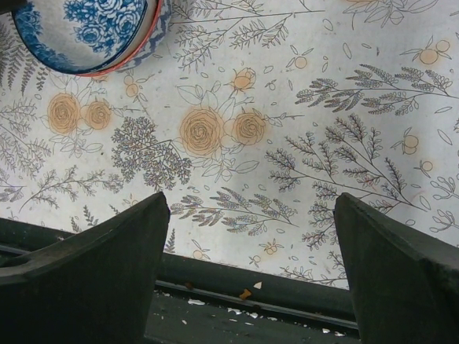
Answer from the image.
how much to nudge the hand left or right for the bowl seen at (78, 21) left by 5.6 inches
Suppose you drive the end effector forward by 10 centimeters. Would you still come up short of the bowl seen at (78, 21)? yes
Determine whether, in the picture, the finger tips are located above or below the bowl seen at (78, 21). below
